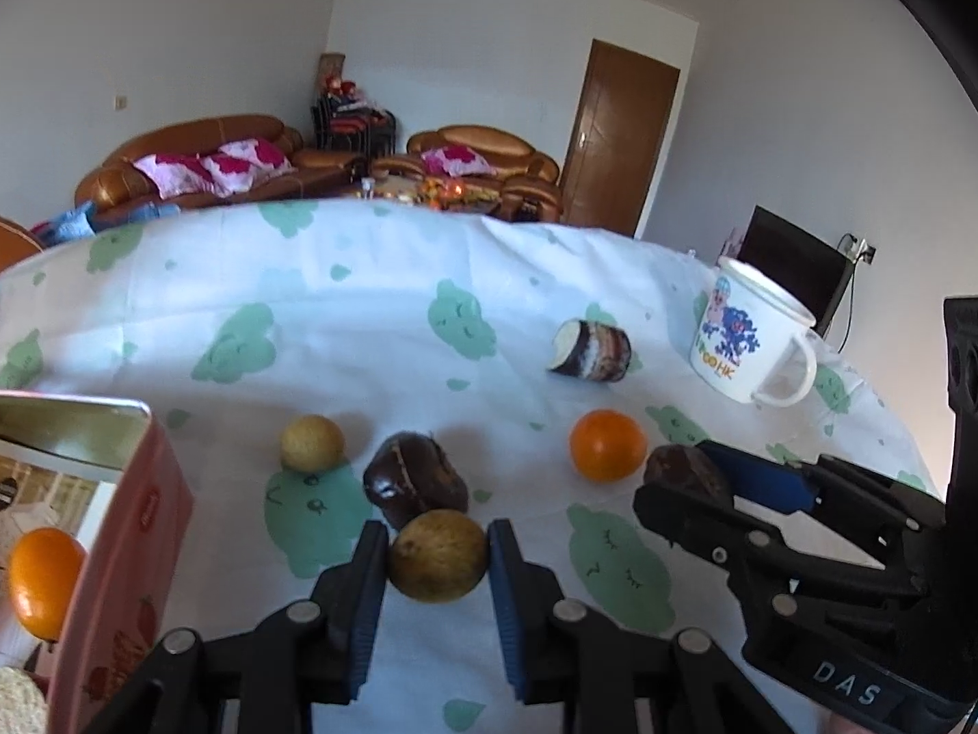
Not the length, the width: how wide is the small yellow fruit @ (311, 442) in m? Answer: 0.027 m
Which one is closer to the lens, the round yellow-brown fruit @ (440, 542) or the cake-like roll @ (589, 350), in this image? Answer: the round yellow-brown fruit
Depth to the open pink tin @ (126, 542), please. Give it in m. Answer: 0.097 m
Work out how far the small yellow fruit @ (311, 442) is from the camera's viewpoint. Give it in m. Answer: 0.162 m
